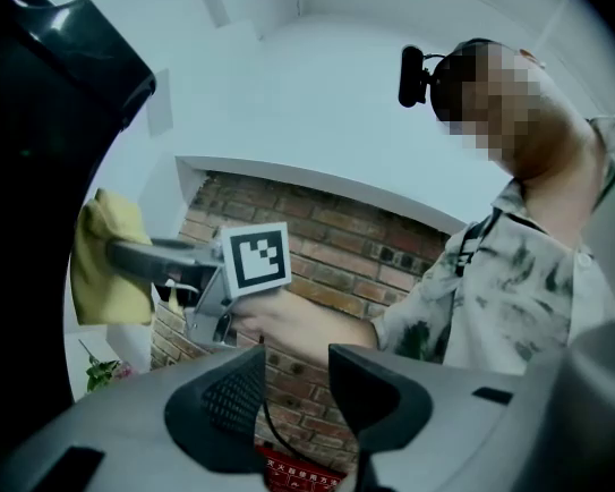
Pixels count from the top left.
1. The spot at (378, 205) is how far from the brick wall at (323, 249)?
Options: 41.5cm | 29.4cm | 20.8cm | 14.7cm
20.8cm
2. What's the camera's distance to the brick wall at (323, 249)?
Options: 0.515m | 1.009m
0.515m
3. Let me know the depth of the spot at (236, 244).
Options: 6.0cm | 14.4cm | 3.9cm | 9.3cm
14.4cm
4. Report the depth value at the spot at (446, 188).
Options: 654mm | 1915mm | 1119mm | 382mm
382mm
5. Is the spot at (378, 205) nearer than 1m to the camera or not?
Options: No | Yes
Yes
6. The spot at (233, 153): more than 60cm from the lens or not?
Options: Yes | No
No
